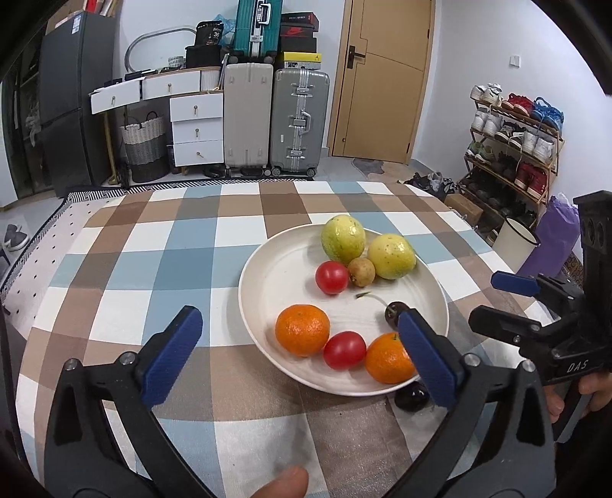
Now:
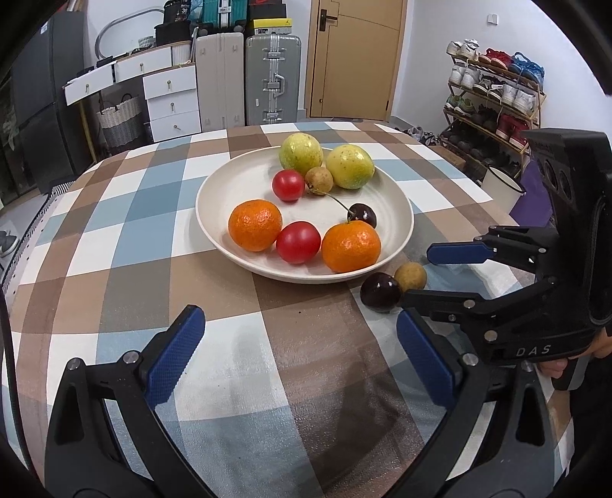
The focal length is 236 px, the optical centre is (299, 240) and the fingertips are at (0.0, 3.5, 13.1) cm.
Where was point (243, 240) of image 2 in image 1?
[291, 348]
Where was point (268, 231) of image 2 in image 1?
[317, 341]
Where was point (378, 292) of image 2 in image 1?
[411, 399]
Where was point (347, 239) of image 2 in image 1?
[393, 354]
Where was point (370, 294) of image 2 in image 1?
[404, 399]
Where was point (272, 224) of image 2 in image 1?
[321, 336]
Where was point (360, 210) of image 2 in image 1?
[400, 310]
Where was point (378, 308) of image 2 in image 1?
[410, 411]
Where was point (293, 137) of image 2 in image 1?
[338, 219]
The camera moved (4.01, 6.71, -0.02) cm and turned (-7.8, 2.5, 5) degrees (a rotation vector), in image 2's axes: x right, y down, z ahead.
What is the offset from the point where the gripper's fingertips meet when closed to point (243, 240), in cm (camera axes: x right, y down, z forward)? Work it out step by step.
Same point in image 1: (291, 348)
Lens distortion: too large to triangulate
Depth by eye: about 19.8 cm
Right of the camera = (x - centre x) * depth / focal length = (243 - 299) * 19.8 / 236 = -4.7 cm
Down from the camera = (y - centre y) * depth / focal length = (240 - 240) * 19.8 / 236 = 0.0 cm
From the fingertips = (right, down, depth) - fingertips = (-4.7, 0.0, 19.8) - (0.0, 3.5, 13.1) = (-4.7, -3.5, 6.7) cm
Would the fingertips close on that exact spot? no
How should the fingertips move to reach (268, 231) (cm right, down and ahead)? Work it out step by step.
Same point in image 1: (317, 341)
Lens distortion: too large to triangulate
Depth by eye: about 19.9 cm
Right of the camera = (x - centre x) * depth / focal length = (268 - 299) * 19.9 / 236 = -2.6 cm
Down from the camera = (y - centre y) * depth / focal length = (231 - 240) * 19.9 / 236 = -0.8 cm
From the fingertips = (right, down, depth) - fingertips = (-2.6, -0.8, 19.9) - (0.0, 3.5, 13.1) = (-2.6, -4.3, 6.8) cm
Would the fingertips close on that exact spot? no
